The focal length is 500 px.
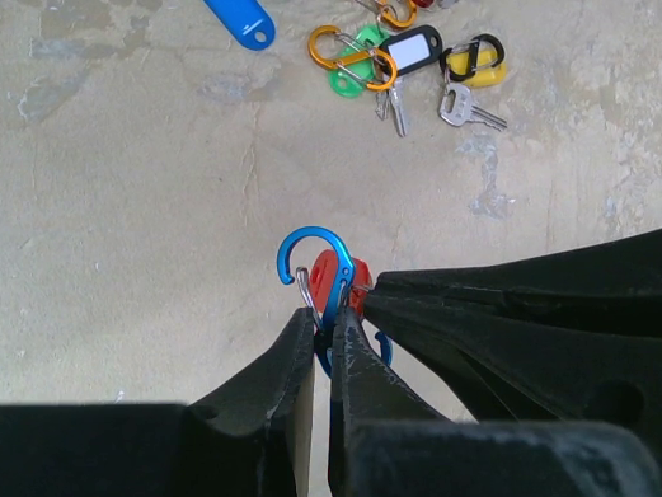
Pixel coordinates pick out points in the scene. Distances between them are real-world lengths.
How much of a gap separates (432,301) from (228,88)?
0.175m

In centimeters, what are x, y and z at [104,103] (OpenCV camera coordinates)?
(-10.2, -6.5, 22.5)

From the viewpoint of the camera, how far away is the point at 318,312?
14.8 cm

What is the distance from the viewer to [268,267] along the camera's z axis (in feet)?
0.831

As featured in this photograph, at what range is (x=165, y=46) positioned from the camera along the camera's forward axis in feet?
0.772

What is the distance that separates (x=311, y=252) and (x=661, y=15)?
0.361m

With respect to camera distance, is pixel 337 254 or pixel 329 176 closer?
pixel 337 254

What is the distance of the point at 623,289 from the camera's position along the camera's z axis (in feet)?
0.261

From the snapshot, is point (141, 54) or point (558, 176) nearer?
point (141, 54)

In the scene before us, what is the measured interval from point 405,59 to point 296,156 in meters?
0.088

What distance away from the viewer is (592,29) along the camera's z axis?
351 millimetres

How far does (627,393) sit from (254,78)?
22.8cm

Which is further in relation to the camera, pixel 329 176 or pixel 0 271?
pixel 329 176

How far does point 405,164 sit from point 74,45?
0.176 m

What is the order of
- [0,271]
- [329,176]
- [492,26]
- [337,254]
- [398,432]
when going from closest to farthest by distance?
1. [398,432]
2. [337,254]
3. [0,271]
4. [329,176]
5. [492,26]

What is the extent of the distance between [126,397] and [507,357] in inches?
7.51

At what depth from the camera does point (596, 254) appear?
3.51 inches

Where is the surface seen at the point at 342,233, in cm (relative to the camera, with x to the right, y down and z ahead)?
(0.6, -0.8, 26.9)

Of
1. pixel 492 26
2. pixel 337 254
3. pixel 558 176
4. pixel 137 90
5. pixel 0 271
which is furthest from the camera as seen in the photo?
pixel 558 176

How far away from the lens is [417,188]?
0.289 metres

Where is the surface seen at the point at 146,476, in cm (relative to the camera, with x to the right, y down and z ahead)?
(-1.1, 1.4, 3.1)

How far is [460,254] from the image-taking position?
300mm

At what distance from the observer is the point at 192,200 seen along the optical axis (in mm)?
239
